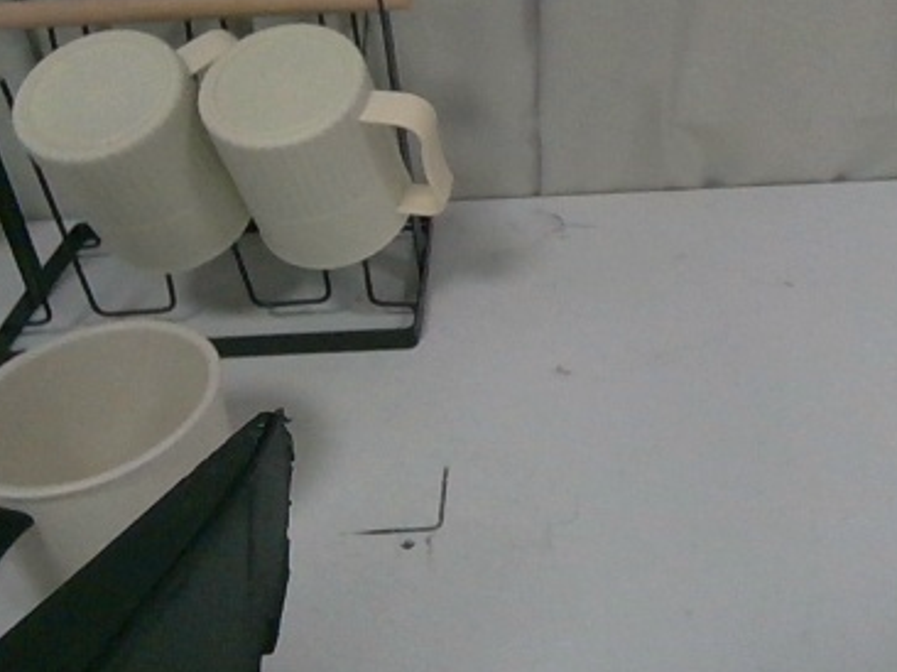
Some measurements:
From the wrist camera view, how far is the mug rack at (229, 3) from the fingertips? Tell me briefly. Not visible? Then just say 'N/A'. 17.6 inches.
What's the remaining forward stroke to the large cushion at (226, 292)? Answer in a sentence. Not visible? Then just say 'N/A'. N/A
